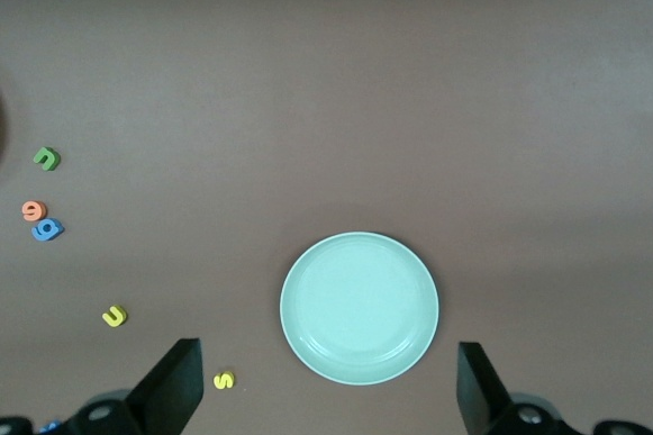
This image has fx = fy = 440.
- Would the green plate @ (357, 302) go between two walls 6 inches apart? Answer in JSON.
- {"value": false}
